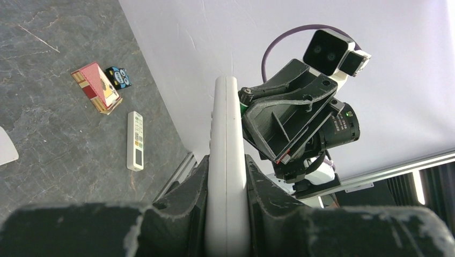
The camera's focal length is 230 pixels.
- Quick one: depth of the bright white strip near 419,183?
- around 122.8 in
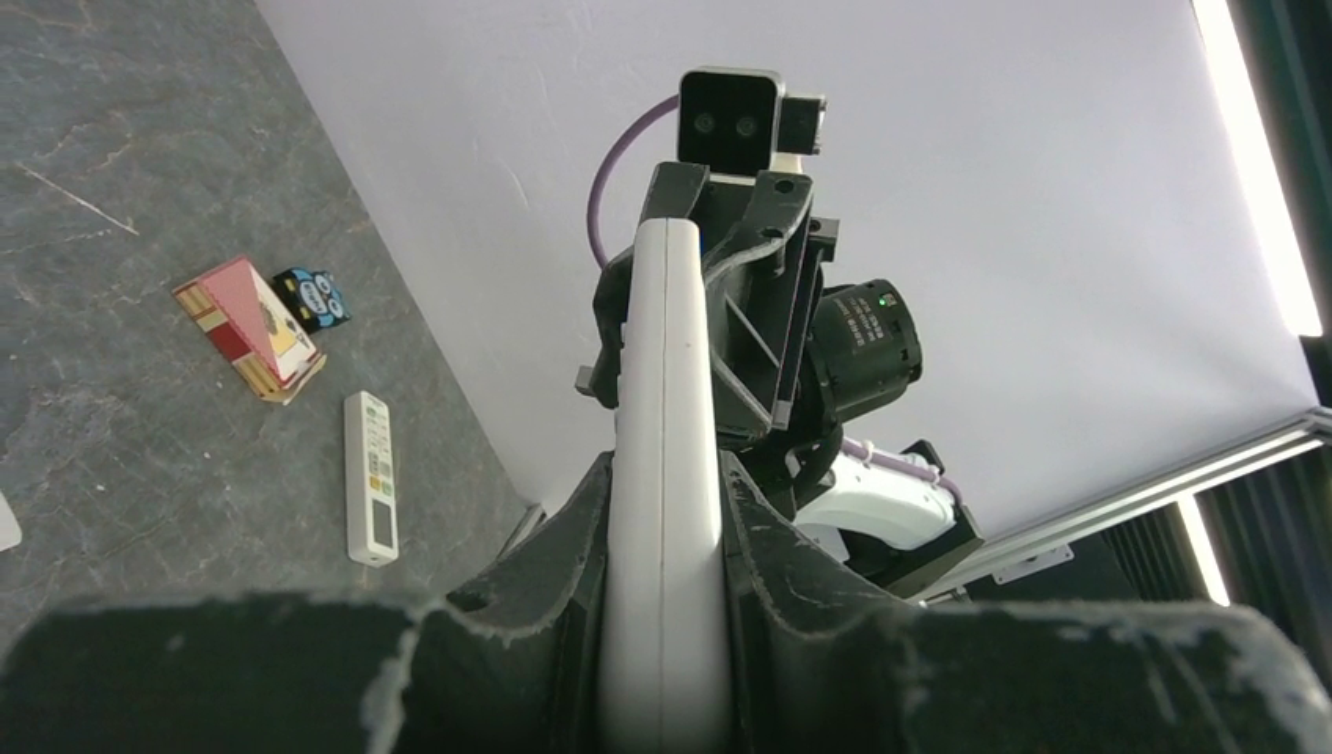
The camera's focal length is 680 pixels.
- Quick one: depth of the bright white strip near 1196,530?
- around 125.9 in
